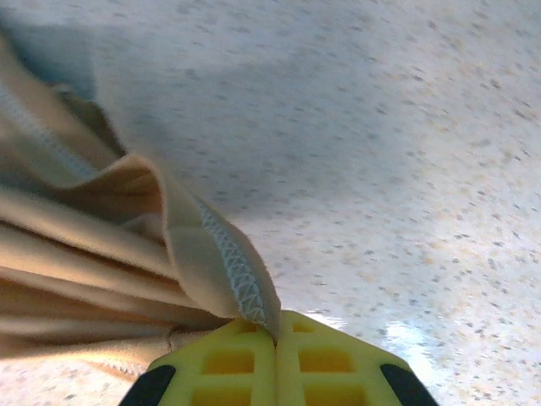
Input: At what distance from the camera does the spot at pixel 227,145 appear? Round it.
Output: 7 inches
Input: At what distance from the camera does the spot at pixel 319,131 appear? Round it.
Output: 7 inches
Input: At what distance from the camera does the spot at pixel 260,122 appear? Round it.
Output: 7 inches
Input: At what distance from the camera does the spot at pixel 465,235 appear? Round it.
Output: 6 inches
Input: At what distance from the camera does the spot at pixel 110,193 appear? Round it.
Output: 6 inches
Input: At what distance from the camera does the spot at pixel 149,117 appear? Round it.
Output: 7 inches
